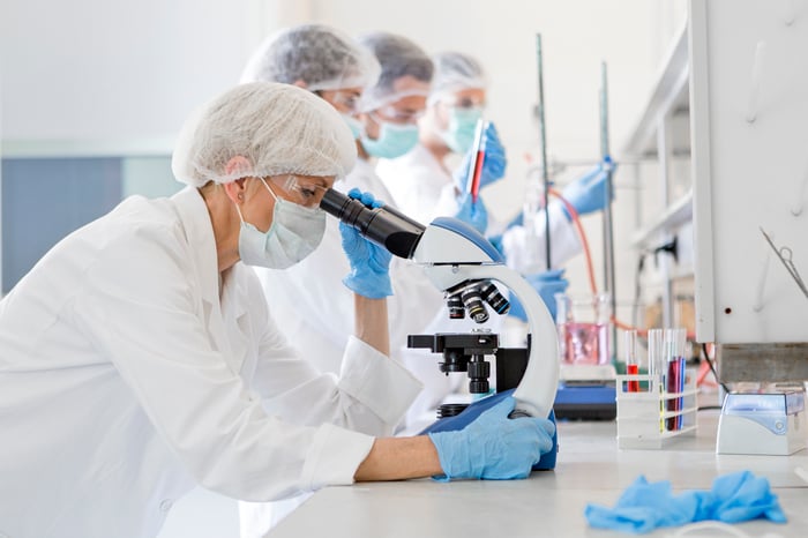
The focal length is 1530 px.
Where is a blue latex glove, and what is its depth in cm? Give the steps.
Location: (688, 503)
Edge pixels: (584, 513), (776, 497)
Span in the image = √((776 − 584)² + (513 − 497)²) = 193 px
Actual span ≈ 17.8 cm
Distance = focal length × actual span / span in the image = 1530 × 17.8 / 193 = 141.1 cm
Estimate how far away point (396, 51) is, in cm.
299.6
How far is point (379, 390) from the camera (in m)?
2.072
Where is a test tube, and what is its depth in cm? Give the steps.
Location: (674, 373)
Edge pixels: (673, 430), (675, 329)
Span in the image = √((675 − 673)² + (430 − 329)²) = 101 px
Actual span ≈ 12.8 cm
Distance = focal length × actual span / span in the image = 1530 × 12.8 / 101 = 193.9 cm
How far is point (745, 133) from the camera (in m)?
1.825
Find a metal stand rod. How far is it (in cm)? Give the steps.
Location: (607, 200)
Edge pixels: (603, 61), (614, 355)
Span in the image = √((614 − 603)² + (355 − 61)²) = 294 px
Actual span ≈ 58.6 cm
Distance = focal length × actual span / span in the image = 1530 × 58.6 / 294 = 305.0 cm
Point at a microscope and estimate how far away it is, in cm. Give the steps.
Location: (468, 293)
Edge pixels: (331, 189), (555, 453)
Span in the image = √((555 − 331)² + (453 − 189)²) = 346 px
Actual span ≈ 38.8 cm
Distance = focal length × actual span / span in the image = 1530 × 38.8 / 346 = 171.6 cm
